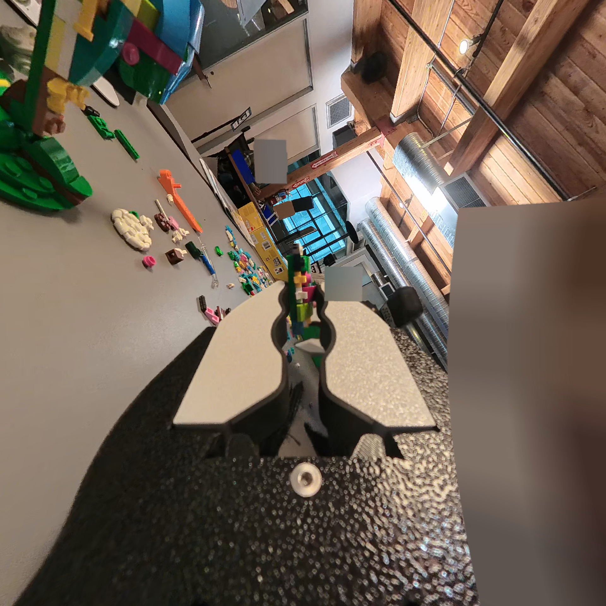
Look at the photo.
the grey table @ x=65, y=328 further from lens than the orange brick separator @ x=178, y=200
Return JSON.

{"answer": false}

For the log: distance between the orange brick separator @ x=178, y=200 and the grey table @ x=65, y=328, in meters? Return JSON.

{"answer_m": 0.232}

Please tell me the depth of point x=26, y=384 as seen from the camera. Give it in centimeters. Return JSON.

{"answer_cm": 7.5}

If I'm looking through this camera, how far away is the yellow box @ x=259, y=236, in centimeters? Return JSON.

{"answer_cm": 80.5}

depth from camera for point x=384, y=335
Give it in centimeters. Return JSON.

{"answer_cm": 9.1}

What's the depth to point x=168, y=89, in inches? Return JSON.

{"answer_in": 5.3}

